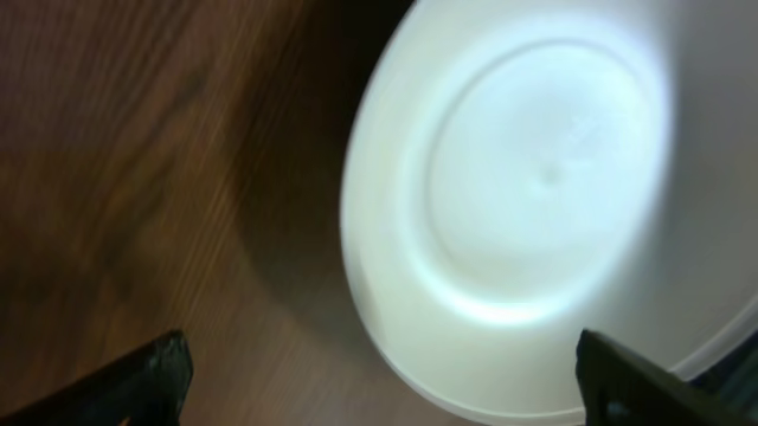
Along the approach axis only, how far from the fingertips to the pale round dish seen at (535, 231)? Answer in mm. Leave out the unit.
97
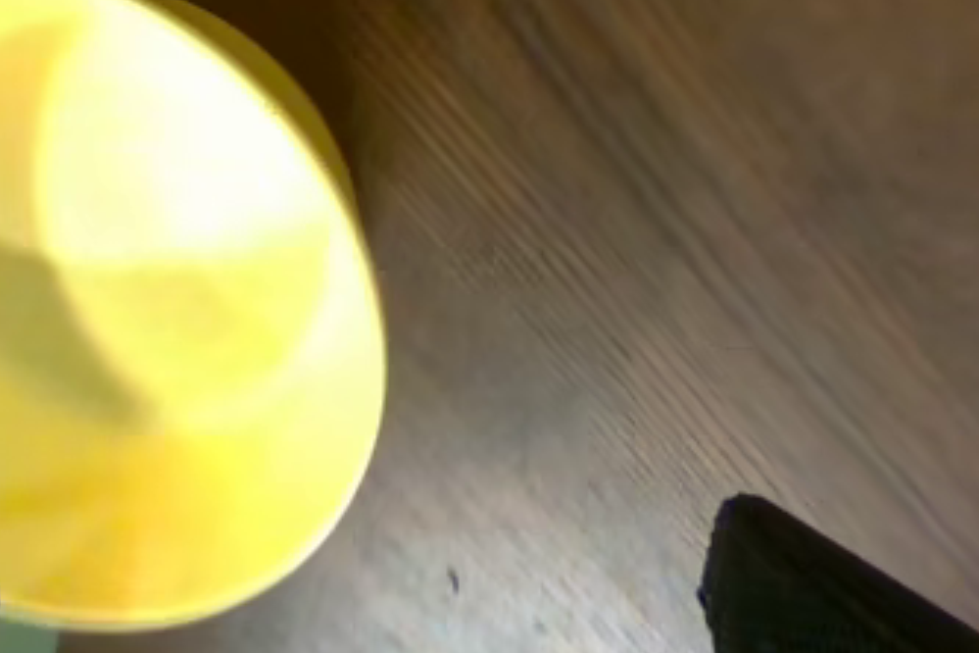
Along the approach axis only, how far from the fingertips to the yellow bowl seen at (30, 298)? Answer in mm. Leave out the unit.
106
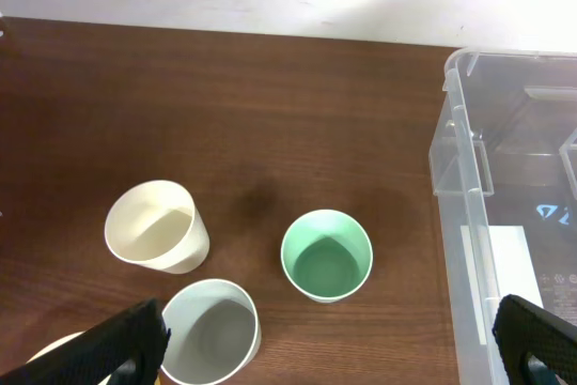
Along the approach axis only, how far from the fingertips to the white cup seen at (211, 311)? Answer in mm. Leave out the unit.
179
